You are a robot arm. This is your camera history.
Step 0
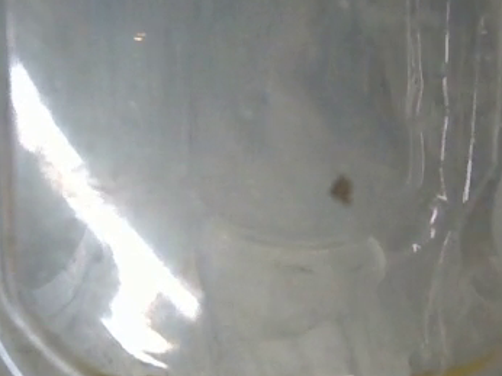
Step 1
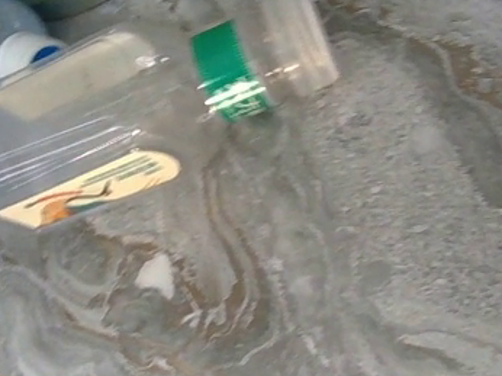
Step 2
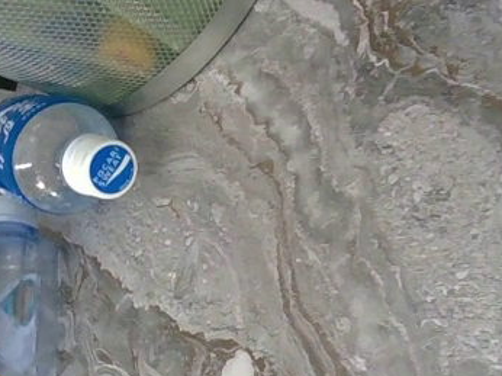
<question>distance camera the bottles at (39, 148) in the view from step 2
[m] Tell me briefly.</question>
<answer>0.285 metres.</answer>
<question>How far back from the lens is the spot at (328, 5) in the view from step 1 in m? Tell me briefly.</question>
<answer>It's roughly 0.248 metres from the lens.</answer>
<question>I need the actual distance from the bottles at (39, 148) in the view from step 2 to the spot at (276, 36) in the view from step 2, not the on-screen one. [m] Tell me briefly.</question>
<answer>Around 0.129 metres.</answer>
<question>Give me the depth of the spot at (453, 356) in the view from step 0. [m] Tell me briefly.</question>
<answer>Close to 0.158 metres.</answer>
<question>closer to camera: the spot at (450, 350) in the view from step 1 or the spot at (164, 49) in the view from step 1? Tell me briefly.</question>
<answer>Closer: the spot at (450, 350) in the view from step 1</answer>
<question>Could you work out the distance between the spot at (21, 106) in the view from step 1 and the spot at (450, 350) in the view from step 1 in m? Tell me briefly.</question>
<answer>About 0.186 metres.</answer>
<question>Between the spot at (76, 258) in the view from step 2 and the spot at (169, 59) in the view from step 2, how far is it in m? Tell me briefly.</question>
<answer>Approximately 0.131 metres.</answer>
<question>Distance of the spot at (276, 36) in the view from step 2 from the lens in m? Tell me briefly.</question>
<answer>I'd say 0.279 metres.</answer>
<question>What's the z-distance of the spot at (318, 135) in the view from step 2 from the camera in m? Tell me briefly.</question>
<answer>Maybe 0.243 metres.</answer>
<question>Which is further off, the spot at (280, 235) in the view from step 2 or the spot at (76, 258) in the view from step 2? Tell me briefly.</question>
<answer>The spot at (76, 258) in the view from step 2 is the more distant one.</answer>
